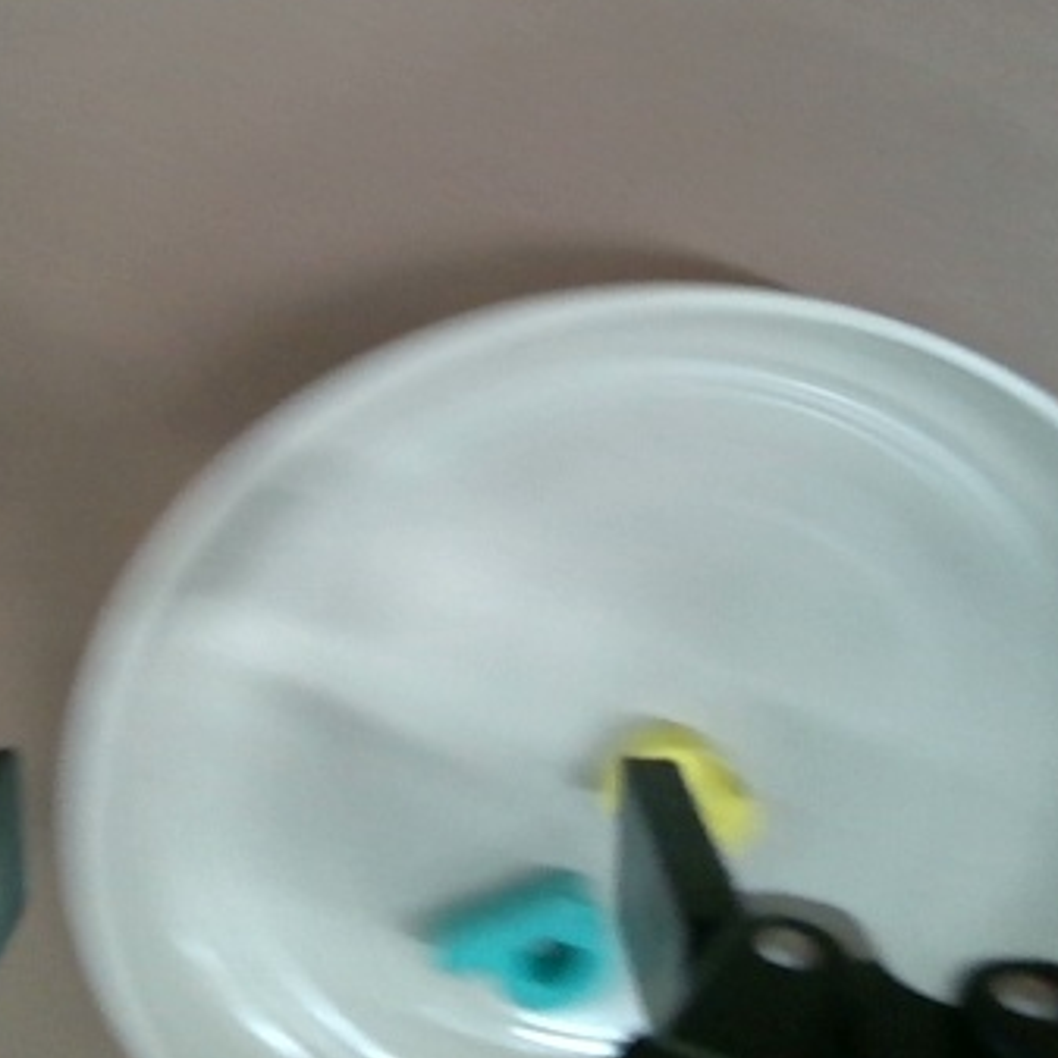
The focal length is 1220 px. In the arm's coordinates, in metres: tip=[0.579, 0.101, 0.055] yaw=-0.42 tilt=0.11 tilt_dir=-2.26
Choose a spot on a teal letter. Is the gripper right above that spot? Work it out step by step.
Teal letter: pixel (525, 943)
Going straight down, the gripper lands at: (353, 634)
Gap right in the picture ≈ 0.031 m
Gap up in the picture ≈ -0.062 m
Picture right, in the arm's axes = (cos(yaw), sin(yaw)) = (cos(-0.42), sin(-0.42)) = (0.913, -0.408)
Picture up, in the arm's axes = (-sin(yaw), cos(yaw)) = (0.408, 0.913)
Move = gap right · picture right + gap up · picture up = 0.031 · (0.913, -0.408) + (-0.062) · (0.408, 0.913) = (0.003, -0.069) m
Goal = tip + move = (0.579, 0.101) + (0.003, -0.069) = (0.582, 0.032) m
Distance to move = √(0.003² + (-0.069)²) = 0.069 m
Lined up (within 0.02 m)? 0.069 ≥ 0.02, so no
